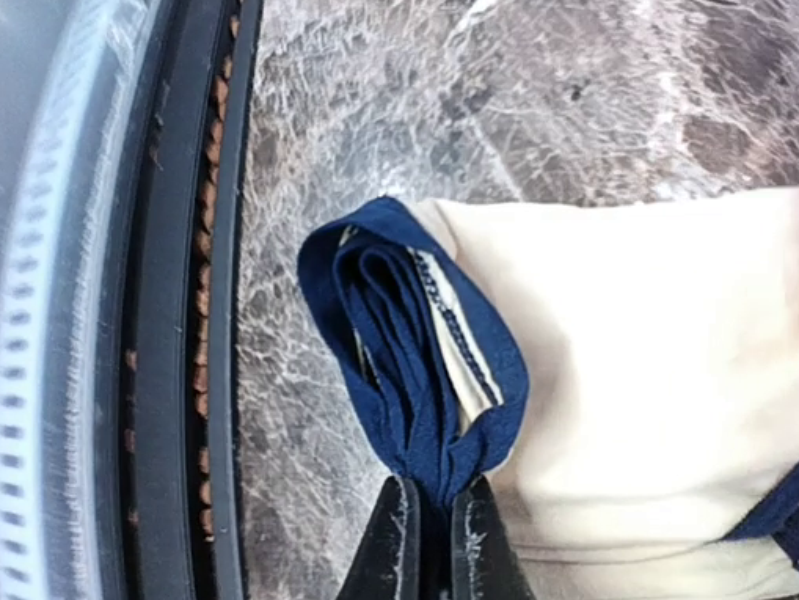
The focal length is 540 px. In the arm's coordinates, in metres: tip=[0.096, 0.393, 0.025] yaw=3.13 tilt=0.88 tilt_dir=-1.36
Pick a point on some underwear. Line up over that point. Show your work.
Underwear: at (682, 391)
Spot straight below the gripper: (433, 521)
Gap right in the picture ≈ 0.047 m
Gap up in the picture ≈ 0.022 m
Picture right, in the arm's axes = (cos(yaw), sin(yaw)) = (cos(3.13), sin(3.13)) = (-1.000, 0.012)
Picture up, in the arm's axes = (-sin(yaw), cos(yaw)) = (-0.012, -1.000)
Move = gap right * picture right + gap up * picture up = 0.047 * (-1.000, 0.012) + 0.022 * (-0.012, -1.000) = (-0.047, -0.021) m
Goal = tip + move = (0.096, 0.393) + (-0.047, -0.021) = (0.049, 0.372) m
Distance to move = sqrt((-0.047)^2 + (-0.021)^2) = 0.051 m
Already lined up (within 0.02 m)? 0.051 >= 0.02, so no
